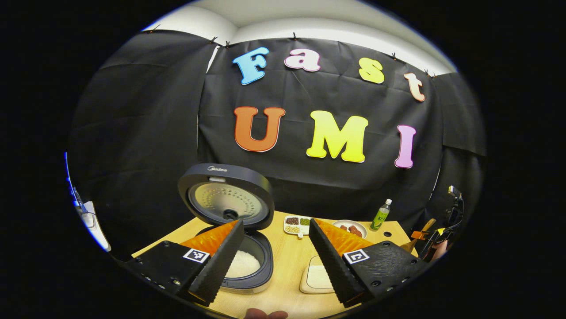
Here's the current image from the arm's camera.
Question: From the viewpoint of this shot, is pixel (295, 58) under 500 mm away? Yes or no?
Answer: no

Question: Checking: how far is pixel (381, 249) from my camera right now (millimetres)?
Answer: approximately 57 mm

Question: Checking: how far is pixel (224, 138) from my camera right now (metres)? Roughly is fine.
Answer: approximately 0.81 m

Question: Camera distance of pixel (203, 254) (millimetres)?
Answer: approximately 60 mm

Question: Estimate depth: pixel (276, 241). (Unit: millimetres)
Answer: approximately 463 mm

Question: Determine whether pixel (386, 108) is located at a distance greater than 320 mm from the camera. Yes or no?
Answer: yes

